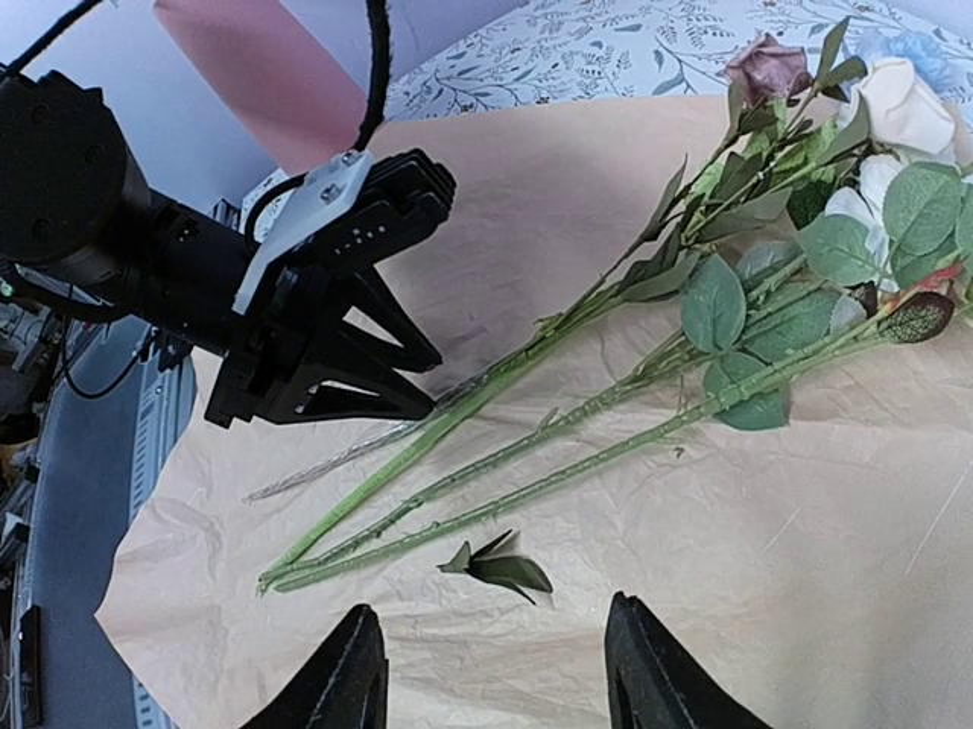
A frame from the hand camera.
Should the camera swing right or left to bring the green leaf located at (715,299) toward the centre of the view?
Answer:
right
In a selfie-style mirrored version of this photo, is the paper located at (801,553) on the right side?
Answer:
no
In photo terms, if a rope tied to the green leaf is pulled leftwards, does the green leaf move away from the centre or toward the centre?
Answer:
toward the centre
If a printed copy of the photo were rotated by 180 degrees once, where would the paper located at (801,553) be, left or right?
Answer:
left
